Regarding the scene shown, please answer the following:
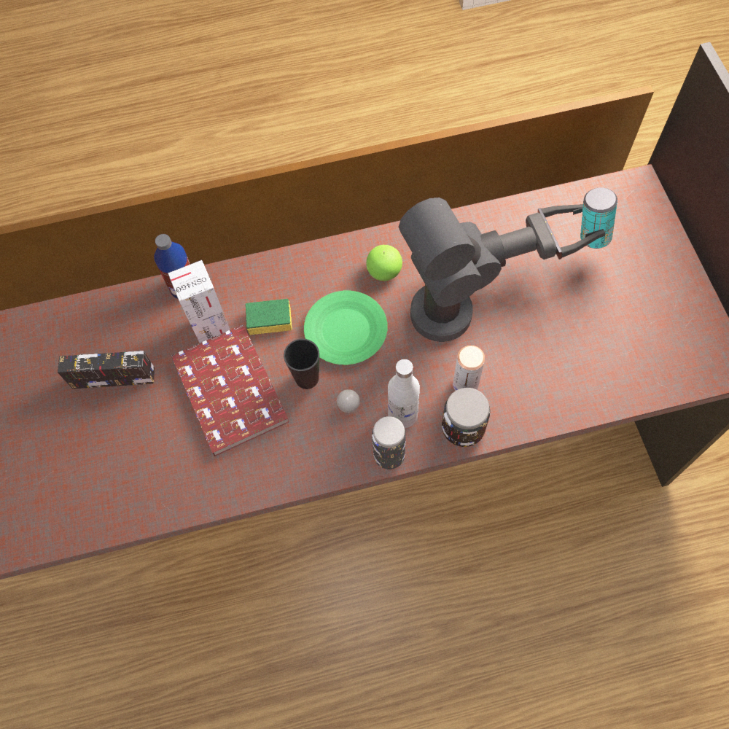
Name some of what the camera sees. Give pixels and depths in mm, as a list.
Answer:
- cup (303, 359): 1660 mm
- can (469, 367): 1536 mm

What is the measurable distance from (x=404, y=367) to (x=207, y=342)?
48.8 cm

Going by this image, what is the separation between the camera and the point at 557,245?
1.634m

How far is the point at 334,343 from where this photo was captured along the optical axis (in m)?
1.711

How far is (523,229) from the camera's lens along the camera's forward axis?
165.3 centimetres

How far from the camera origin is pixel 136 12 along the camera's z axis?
3131 mm

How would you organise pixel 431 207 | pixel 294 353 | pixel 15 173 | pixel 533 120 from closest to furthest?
pixel 431 207
pixel 294 353
pixel 533 120
pixel 15 173

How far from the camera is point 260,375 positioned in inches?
65.60

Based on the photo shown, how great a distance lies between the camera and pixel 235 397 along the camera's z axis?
1.647 metres

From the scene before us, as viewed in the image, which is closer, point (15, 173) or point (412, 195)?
point (412, 195)

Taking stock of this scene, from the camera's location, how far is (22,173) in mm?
2814

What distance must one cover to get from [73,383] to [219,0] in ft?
6.813

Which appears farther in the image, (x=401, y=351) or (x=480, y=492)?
(x=480, y=492)

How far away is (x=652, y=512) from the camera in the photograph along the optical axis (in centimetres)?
223.9

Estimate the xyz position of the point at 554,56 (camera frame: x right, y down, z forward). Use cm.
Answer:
(69.8, -113.3, 296.4)

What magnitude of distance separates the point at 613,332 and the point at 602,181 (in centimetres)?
39.5

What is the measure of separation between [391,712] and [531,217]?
1275mm

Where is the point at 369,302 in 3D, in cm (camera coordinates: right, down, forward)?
(1.2, -13.4, 173.9)
